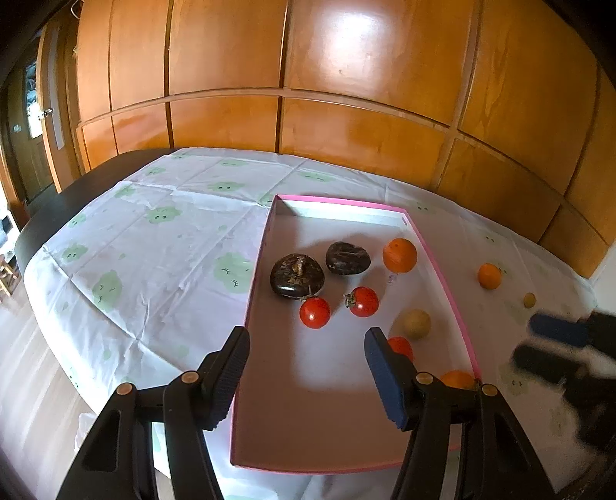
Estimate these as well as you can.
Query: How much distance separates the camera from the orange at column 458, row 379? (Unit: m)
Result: 0.136 metres
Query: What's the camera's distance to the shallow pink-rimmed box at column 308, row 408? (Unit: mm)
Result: 149 millimetres
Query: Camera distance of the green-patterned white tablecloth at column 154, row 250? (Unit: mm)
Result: 251 millimetres
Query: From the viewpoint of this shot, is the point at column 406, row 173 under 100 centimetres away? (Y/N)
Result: Y
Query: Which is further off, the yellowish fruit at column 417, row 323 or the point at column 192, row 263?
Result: the point at column 192, row 263
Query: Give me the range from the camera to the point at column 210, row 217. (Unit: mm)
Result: 305 millimetres
